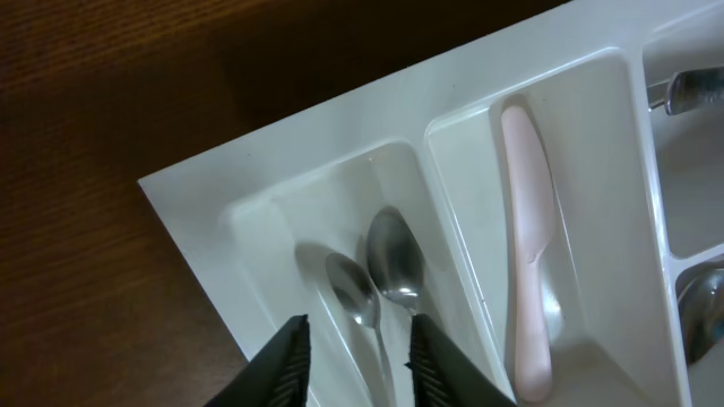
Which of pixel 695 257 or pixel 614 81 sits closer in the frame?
pixel 614 81

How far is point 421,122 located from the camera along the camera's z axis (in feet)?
0.426

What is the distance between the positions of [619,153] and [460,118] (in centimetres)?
6.7

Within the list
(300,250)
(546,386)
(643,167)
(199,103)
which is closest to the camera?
(643,167)

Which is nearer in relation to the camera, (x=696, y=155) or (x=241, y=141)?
(x=241, y=141)

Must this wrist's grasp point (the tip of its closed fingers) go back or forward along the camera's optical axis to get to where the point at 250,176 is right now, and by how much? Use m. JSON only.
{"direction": "forward", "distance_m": 0.032}

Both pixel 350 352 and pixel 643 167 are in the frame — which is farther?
pixel 350 352

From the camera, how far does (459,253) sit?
14.5 centimetres

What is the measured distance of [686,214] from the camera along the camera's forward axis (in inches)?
6.86

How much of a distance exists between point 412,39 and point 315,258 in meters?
0.116

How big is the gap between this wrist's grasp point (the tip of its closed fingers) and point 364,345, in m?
0.119

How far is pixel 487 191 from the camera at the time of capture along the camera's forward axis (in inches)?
7.43

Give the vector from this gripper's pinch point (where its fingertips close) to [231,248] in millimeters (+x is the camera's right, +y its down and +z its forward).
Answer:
(-47, -18, 39)

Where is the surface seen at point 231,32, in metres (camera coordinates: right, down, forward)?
(-0.057, -0.074, 0.158)

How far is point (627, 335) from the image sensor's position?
19.1 cm

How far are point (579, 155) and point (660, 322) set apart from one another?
0.088 meters

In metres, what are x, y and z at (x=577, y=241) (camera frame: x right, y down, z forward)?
(0.112, 0.019, 0.191)

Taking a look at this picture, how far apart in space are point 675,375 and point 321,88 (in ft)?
0.717

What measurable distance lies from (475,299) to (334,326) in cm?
8.4

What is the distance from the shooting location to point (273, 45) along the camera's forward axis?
16.1 cm

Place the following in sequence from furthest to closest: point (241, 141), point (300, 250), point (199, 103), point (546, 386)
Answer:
point (546, 386) → point (300, 250) → point (199, 103) → point (241, 141)

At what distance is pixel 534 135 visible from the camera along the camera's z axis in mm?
177

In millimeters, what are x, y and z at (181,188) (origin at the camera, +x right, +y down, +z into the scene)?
(-62, -6, 125)

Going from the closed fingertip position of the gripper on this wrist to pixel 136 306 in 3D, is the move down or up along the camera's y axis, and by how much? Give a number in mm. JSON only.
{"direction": "down", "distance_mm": 19}

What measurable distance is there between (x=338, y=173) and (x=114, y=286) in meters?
0.126

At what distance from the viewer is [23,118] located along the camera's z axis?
15.8cm

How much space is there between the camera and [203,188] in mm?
126
